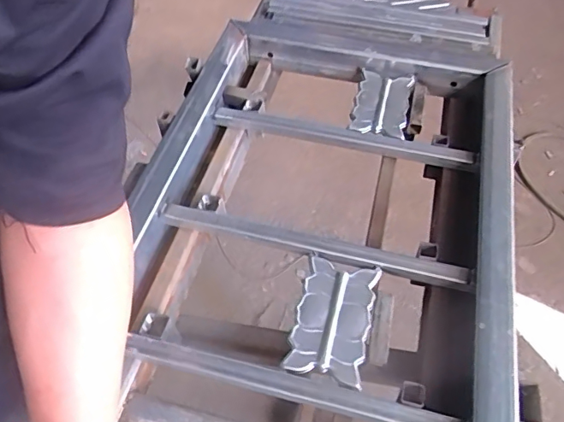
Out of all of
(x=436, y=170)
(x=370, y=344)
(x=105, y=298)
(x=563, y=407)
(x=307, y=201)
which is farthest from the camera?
(x=307, y=201)

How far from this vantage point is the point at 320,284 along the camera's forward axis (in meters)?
0.545

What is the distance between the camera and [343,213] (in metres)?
1.760

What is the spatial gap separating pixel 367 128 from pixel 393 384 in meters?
0.342

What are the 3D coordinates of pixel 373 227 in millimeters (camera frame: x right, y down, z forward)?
(113, 21, 607)

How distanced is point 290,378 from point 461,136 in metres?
0.443

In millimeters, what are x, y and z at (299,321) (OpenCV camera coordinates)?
(18, 117, 520)

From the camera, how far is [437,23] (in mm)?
848

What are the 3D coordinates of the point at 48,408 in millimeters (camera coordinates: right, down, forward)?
(-166, 141, 354)

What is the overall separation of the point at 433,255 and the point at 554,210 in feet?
4.822

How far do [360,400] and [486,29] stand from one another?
0.685 meters

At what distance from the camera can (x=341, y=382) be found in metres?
0.486

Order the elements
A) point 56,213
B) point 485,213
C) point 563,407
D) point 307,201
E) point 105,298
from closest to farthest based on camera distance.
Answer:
point 56,213 → point 105,298 → point 485,213 → point 563,407 → point 307,201

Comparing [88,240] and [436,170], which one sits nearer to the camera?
[88,240]

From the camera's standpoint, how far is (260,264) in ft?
5.180

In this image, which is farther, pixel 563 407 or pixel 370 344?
pixel 563 407

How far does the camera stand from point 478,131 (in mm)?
673

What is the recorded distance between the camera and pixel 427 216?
1.662m

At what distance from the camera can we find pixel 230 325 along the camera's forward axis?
0.618 m

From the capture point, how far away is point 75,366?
13.83 inches

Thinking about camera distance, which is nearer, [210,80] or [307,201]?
[210,80]

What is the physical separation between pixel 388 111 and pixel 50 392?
1.826 ft

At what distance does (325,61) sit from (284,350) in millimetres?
467
